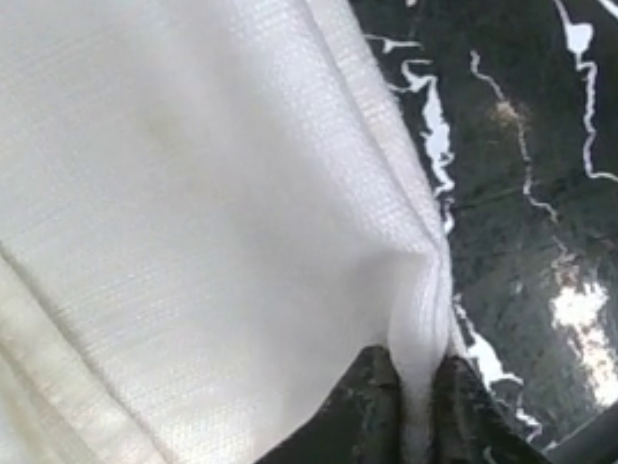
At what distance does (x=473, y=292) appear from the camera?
0.684ft

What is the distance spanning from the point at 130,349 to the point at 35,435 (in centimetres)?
2.2

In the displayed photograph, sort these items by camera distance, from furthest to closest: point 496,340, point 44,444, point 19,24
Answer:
point 496,340, point 44,444, point 19,24

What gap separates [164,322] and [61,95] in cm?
4.3

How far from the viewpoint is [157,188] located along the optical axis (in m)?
0.160

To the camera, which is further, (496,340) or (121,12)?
(496,340)

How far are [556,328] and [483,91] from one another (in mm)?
68

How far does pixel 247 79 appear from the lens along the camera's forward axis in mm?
146

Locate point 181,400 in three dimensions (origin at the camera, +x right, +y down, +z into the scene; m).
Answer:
(-0.023, 0.031, 0.172)

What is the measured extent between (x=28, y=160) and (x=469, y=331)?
0.107 metres

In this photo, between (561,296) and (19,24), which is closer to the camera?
(19,24)

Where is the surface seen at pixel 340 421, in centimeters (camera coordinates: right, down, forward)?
(0.4, 2.3, 11.0)

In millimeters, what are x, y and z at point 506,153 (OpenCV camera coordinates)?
(44, -18, 199)

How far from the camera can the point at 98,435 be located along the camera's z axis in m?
0.170

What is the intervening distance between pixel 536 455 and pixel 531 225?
0.118m

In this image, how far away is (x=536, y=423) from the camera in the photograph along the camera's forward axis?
0.231m

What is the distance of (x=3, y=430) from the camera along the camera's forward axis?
16.5 centimetres

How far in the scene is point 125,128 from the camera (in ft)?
0.513

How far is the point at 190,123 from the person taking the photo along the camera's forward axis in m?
0.155

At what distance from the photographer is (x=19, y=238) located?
0.158 m

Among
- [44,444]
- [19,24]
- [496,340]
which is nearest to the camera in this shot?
[19,24]

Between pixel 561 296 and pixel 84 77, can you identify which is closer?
pixel 84 77

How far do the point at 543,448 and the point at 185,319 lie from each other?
11.7cm
